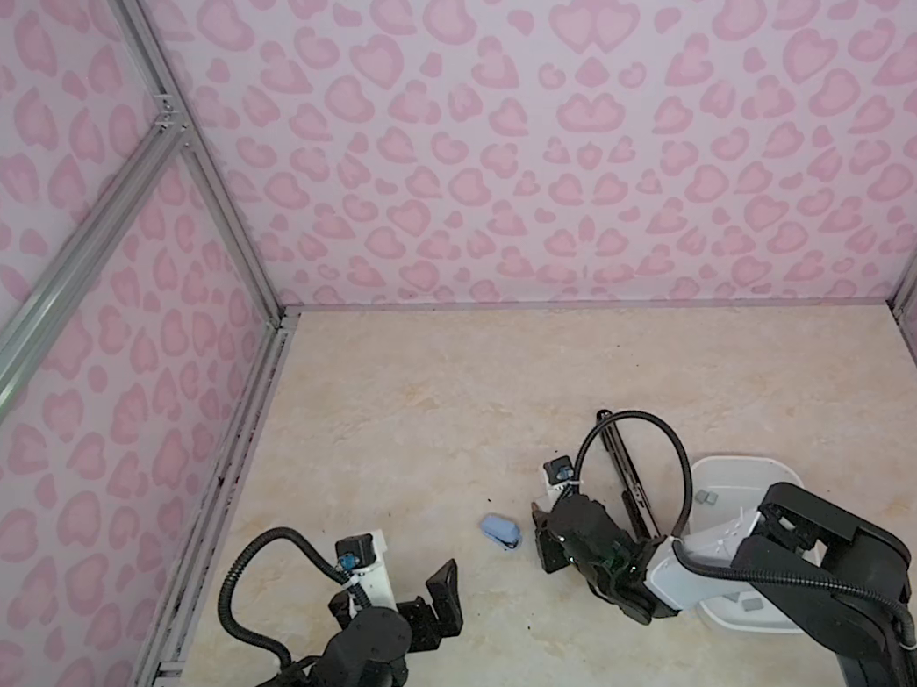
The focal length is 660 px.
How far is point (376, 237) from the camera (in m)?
1.146
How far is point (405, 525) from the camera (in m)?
0.960
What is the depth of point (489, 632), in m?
0.860
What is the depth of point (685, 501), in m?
0.739
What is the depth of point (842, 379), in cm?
112.7
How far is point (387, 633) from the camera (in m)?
0.591
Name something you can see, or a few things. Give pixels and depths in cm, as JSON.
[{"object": "blue mini stapler", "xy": [506, 533], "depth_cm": 91.5}]
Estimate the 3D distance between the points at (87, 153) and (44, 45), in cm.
12.0
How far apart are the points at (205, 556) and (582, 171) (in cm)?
81.1
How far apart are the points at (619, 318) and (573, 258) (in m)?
0.140
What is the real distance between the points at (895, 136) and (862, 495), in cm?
55.2
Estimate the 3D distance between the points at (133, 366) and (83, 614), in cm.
31.3
